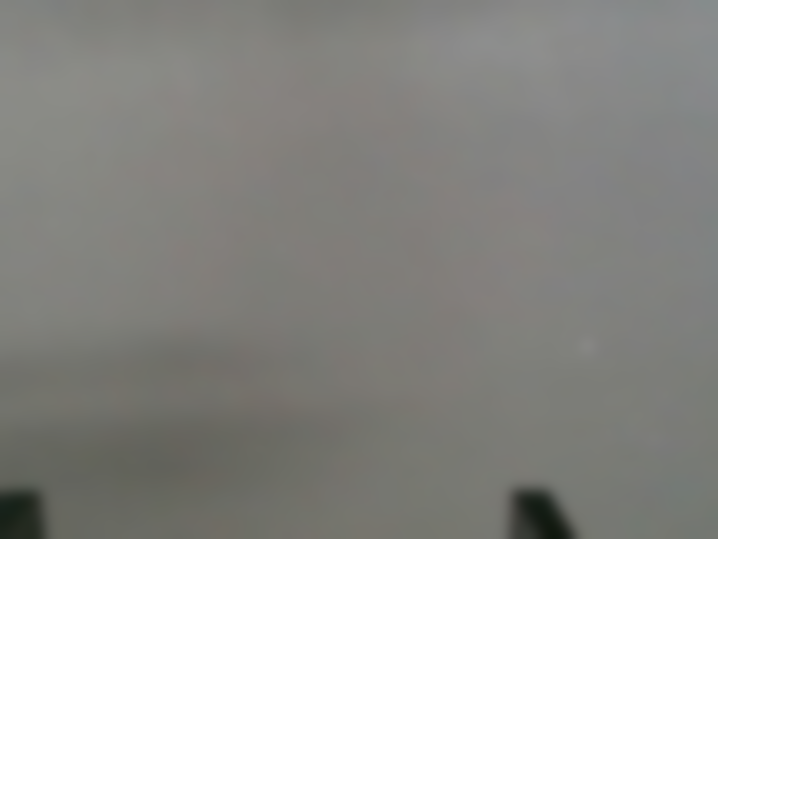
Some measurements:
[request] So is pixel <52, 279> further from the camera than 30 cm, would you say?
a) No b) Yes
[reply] b
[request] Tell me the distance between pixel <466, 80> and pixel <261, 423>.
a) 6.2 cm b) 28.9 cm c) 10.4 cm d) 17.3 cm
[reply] b
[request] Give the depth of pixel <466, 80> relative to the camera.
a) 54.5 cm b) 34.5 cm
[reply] a
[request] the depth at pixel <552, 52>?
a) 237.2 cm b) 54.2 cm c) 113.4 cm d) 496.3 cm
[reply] b
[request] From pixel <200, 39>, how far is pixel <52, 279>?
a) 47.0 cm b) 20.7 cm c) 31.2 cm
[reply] b
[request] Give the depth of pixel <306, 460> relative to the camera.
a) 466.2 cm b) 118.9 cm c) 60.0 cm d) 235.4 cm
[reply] c
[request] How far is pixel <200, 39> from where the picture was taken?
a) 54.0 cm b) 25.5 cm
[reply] a
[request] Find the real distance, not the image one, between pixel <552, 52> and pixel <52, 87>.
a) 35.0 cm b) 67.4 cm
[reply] a
